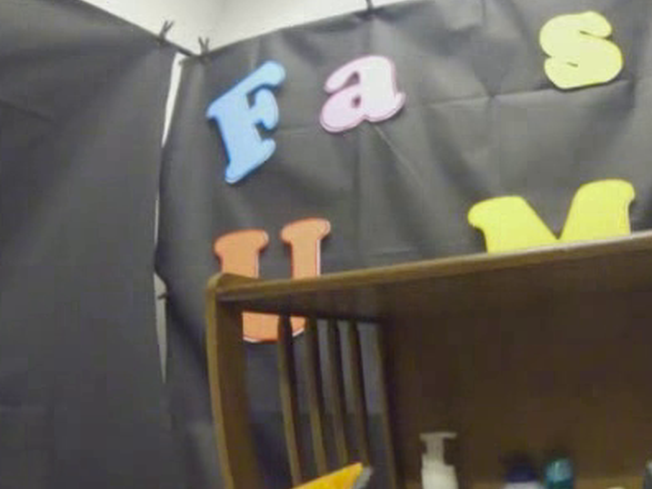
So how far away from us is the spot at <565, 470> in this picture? From the lens, the spot at <565, 470> is about 543 mm away.
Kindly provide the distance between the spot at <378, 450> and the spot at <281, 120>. The spot at <378, 450> and the spot at <281, 120> are 1035 mm apart.
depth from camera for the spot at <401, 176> The estimated depth of the spot at <401, 176> from the camera is 1199 mm.
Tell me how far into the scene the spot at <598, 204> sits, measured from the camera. The estimated depth of the spot at <598, 204> from the camera is 963 mm.
